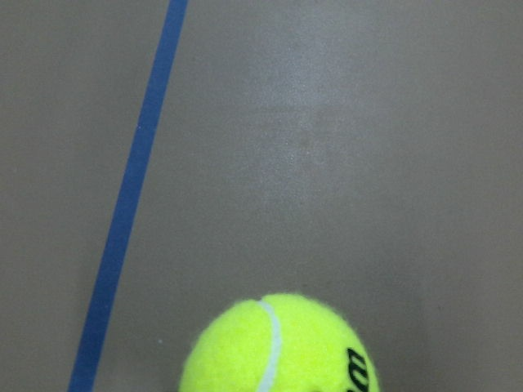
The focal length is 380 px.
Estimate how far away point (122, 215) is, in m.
0.183
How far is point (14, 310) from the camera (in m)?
0.167
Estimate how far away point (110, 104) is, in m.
0.197
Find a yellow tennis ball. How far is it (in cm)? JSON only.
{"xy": [282, 342], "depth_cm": 11.6}
